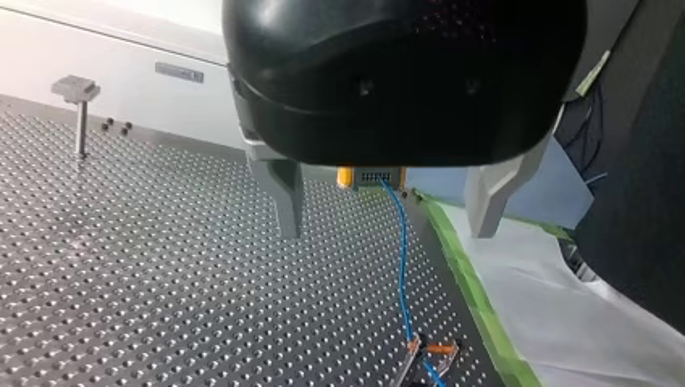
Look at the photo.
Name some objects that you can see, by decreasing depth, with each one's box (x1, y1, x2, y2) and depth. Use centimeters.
1. white paper sheet: [441, 205, 685, 387], 69.8 cm
2. metal post: [76, 102, 87, 158], 67.3 cm
3. green tape: [422, 195, 541, 387], 56.5 cm

